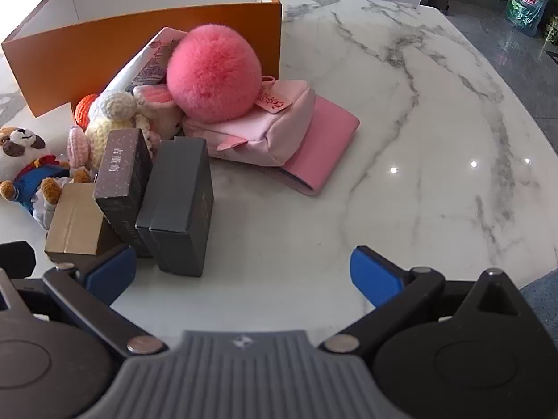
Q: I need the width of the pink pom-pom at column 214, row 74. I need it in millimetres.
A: 83 mm.
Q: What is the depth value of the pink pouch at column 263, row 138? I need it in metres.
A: 0.268 m.
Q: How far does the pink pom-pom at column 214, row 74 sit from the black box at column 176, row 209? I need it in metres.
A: 0.112 m.
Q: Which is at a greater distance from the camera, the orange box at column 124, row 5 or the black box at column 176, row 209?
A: The orange box.
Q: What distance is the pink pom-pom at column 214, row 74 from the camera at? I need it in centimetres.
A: 25.7 cm.
